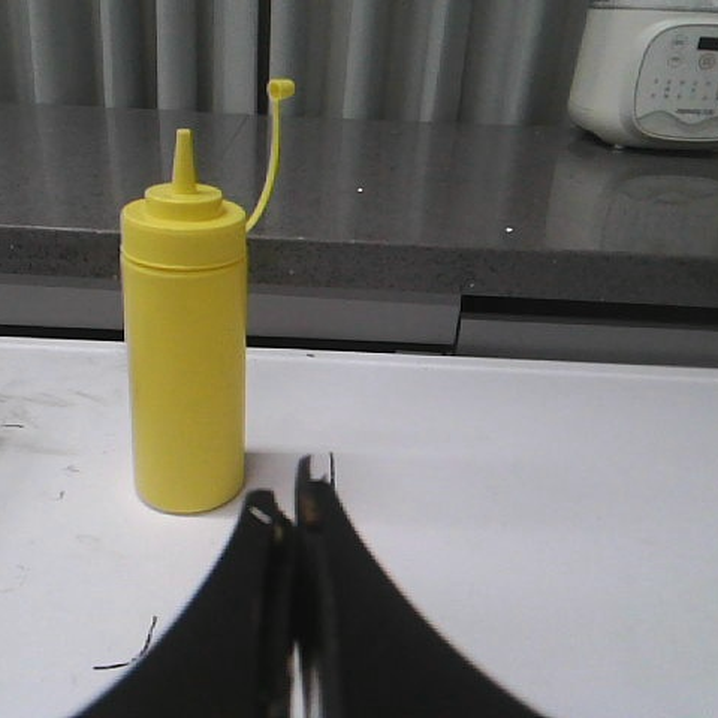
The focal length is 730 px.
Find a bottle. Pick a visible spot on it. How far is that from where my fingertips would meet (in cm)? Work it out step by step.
Where the fingertips would meet: at (297, 543), depth: about 11.7 cm
Bottle: at (184, 232), depth: about 33.6 cm
Ahead = object depth - fingertip depth = 33.6 - 11.7 = 21.9 cm
Right of the fingertips: about -4.6 cm
Down from the fingertips: about -8.2 cm
Total distance = sqrt(ahead^2 + right^2 + down^2) = sqrt(21.9^2 + (-4.6)^2 + (-8.2)^2) = 23.8 cm
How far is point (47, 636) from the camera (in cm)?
32.8
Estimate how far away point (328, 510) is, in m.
0.10
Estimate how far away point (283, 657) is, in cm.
7.9
